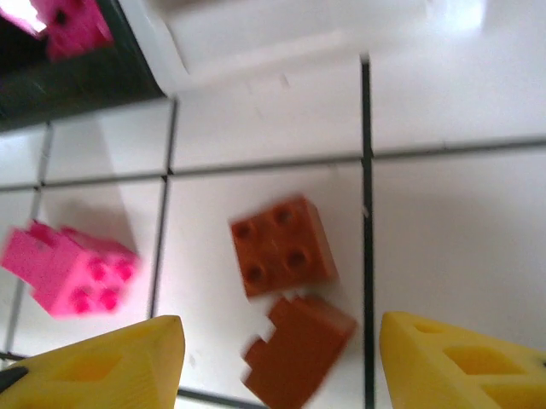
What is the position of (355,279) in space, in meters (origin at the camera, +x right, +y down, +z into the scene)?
(0.031, 0.027, 0.128)

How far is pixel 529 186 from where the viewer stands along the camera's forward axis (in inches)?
4.45

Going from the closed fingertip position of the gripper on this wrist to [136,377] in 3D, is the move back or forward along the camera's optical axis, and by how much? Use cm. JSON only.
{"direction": "back", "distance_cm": 2.8}

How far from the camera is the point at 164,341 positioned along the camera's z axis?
0.080 m

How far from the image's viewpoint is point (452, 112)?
127 mm

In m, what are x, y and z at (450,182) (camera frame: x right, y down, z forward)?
(0.065, -0.009, 0.123)

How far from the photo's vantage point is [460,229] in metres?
0.118

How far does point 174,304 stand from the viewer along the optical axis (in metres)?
0.156

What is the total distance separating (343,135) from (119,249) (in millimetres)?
120

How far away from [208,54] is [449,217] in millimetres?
109

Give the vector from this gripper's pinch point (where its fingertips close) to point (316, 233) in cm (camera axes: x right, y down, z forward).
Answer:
(1.3, -2.6, 2.5)

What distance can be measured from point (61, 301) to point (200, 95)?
116mm

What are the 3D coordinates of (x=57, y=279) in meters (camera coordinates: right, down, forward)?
(-0.092, 0.031, 0.143)

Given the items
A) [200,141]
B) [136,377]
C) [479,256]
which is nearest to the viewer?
[136,377]

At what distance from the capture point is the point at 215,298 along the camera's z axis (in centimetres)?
14.9

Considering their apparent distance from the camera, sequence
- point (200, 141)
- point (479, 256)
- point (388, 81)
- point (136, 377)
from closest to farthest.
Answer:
point (136, 377)
point (479, 256)
point (388, 81)
point (200, 141)

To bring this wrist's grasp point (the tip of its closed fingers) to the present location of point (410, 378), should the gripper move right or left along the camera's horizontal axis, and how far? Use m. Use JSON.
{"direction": "right", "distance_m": 0.028}

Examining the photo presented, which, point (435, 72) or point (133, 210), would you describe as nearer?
point (435, 72)

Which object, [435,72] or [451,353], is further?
[435,72]

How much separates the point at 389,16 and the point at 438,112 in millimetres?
42

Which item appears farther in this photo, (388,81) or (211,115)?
(211,115)

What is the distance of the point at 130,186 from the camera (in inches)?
7.14

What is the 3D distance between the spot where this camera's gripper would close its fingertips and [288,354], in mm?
13

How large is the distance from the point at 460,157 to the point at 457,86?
2.9cm

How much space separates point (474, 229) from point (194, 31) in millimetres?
125

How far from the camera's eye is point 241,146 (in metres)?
0.160

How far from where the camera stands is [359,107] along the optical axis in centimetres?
14.2
